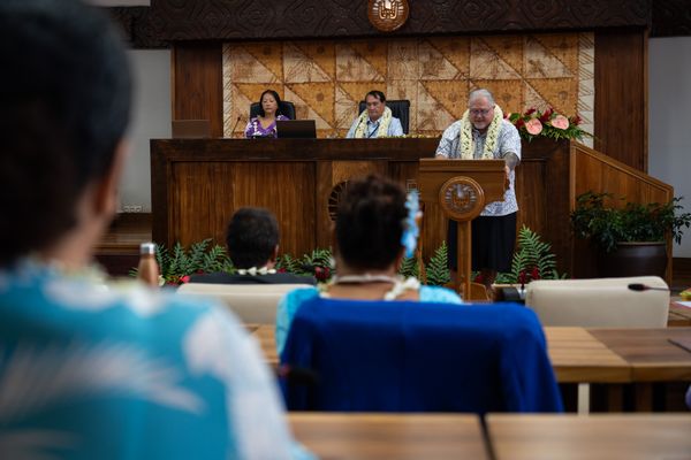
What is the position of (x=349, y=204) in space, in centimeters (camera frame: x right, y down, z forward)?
(1, -6, 188)

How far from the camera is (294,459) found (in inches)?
28.8

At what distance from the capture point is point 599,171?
21.0 ft

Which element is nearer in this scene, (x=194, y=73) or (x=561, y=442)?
(x=561, y=442)

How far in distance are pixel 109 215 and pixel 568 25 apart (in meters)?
9.09

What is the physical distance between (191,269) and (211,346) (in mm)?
5808

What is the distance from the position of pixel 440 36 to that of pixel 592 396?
7992mm

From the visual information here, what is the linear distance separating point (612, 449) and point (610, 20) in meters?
8.73

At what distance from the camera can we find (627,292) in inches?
93.6

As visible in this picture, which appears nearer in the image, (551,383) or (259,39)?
(551,383)

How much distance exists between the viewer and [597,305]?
238 centimetres

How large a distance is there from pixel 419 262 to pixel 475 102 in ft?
3.50

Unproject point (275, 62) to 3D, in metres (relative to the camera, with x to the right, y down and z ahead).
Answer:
(-0.80, -1.93, 9.94)

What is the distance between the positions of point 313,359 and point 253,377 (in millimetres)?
950

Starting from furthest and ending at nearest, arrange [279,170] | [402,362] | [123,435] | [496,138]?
[279,170], [496,138], [402,362], [123,435]

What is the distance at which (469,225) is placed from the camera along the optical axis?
4375 mm

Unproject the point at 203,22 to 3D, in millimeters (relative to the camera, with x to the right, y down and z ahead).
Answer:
(-1597, -2334, 9688)

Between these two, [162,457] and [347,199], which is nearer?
[162,457]

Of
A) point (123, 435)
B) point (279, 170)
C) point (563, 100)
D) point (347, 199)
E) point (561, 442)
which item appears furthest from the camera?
point (563, 100)

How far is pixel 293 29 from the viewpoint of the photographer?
9.59 metres

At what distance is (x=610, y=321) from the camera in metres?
2.39

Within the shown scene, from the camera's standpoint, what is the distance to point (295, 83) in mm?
9953

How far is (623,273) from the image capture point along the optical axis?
621 centimetres
